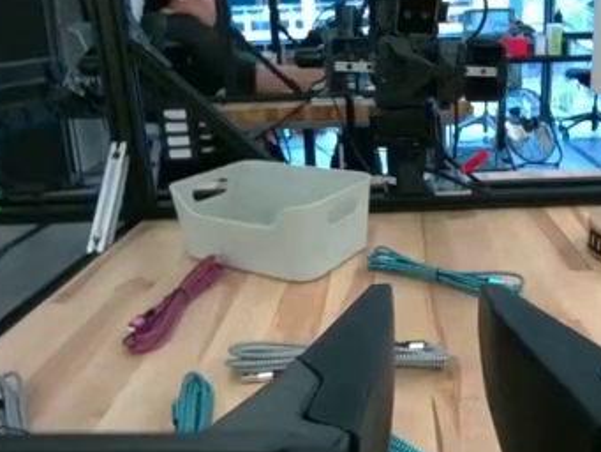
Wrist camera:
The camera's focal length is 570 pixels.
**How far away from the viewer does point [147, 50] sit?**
About 74.1 centimeters

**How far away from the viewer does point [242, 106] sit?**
About 183.8 centimeters

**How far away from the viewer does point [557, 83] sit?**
About 436.4 centimeters

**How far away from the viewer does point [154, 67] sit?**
About 74.6 centimeters

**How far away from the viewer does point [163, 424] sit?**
About 39.3 centimeters

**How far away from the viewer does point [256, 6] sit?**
About 446.2 centimeters

